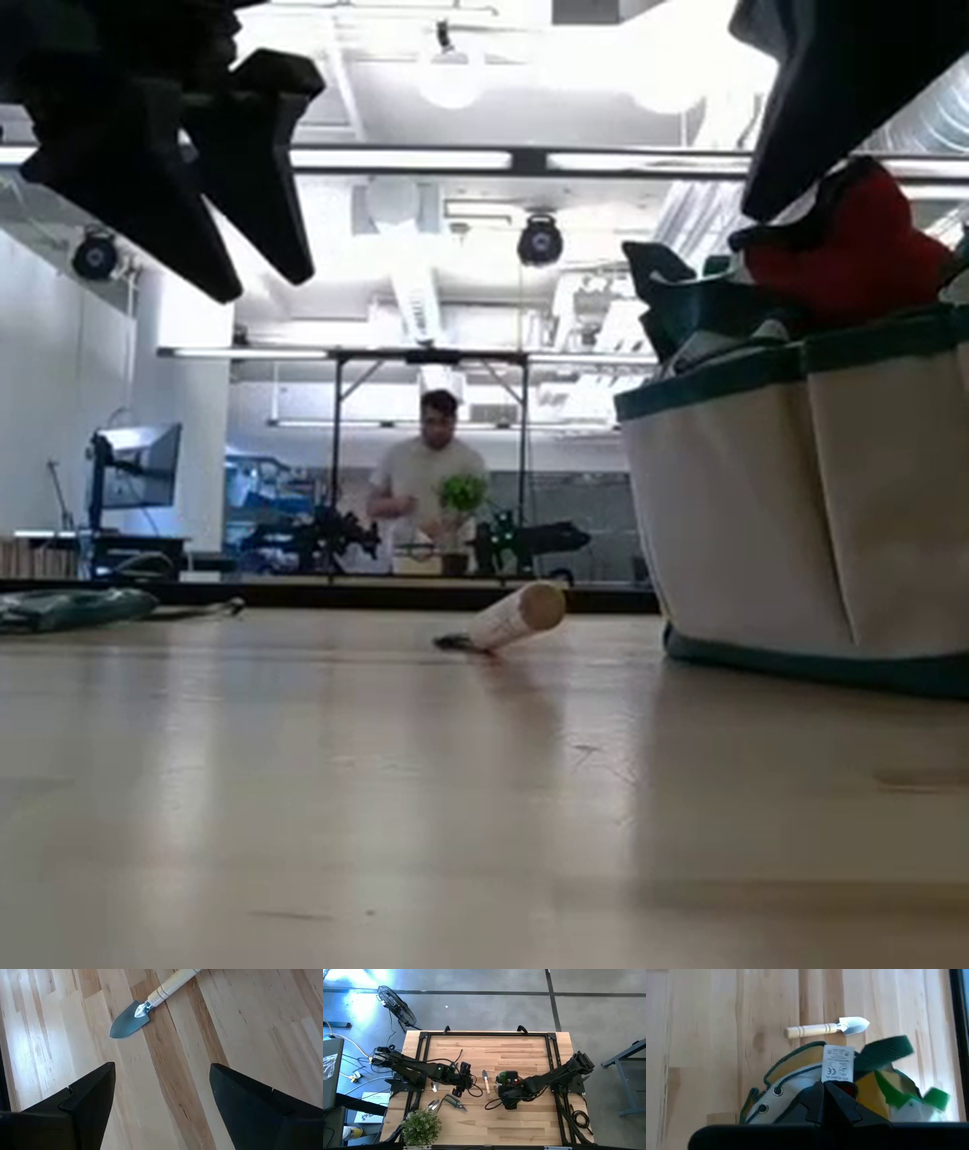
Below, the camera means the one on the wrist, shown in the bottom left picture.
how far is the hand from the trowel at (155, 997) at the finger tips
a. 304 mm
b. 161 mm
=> b
